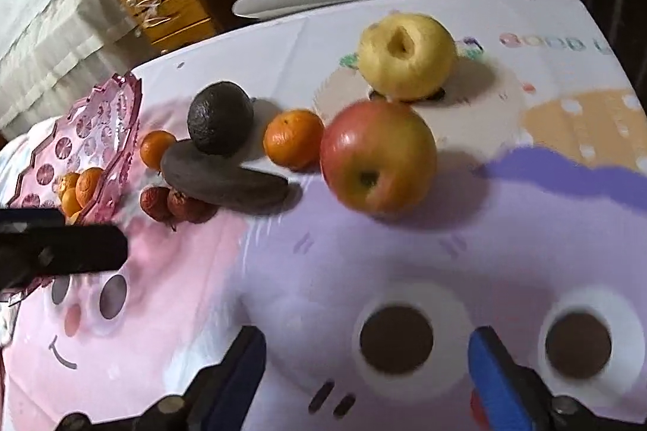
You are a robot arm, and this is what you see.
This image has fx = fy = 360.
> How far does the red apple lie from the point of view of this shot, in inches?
7.1
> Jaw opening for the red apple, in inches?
2.5
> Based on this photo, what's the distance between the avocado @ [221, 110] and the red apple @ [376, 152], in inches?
5.7
